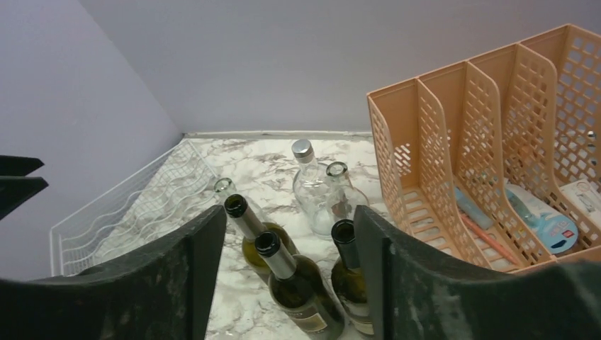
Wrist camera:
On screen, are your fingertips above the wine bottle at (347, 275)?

Yes.

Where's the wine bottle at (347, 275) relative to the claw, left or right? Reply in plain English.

From the hand's current position, the wine bottle at (347, 275) is to the right.

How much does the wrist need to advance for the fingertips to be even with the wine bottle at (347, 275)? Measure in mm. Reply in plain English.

The forward distance from the fingertips along the approach axis to the wine bottle at (347, 275) is 56 millimetres.

